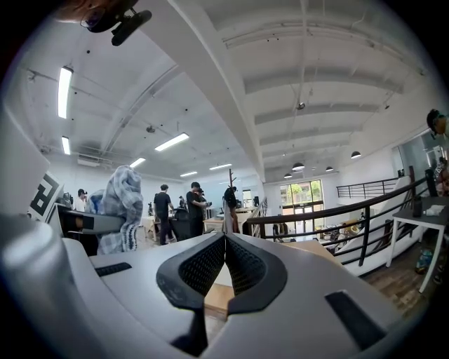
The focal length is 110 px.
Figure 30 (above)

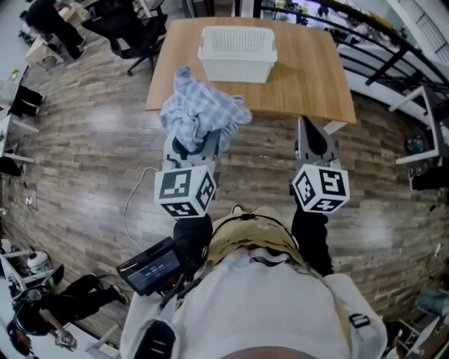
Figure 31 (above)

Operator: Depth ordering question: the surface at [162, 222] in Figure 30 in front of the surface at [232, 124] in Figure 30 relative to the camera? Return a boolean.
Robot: False
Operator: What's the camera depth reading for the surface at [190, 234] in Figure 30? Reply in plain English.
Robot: The camera is 2.0m from the surface at [190, 234] in Figure 30.
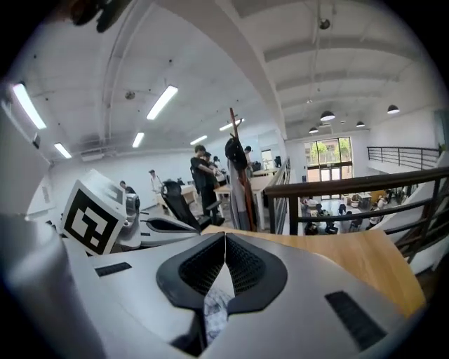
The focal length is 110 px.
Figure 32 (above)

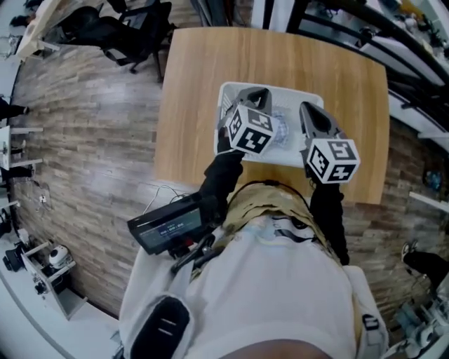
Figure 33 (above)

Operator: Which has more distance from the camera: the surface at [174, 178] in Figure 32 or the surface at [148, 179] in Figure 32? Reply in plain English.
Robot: I'd go with the surface at [174, 178] in Figure 32.
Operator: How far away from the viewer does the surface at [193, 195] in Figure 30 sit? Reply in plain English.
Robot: I'd estimate 2.2m.
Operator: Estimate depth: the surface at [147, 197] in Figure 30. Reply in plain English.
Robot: About 4.2m.
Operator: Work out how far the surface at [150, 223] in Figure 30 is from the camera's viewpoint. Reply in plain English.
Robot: 2.8m from the camera.
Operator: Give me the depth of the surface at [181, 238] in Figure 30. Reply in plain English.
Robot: About 2.0m from the camera.
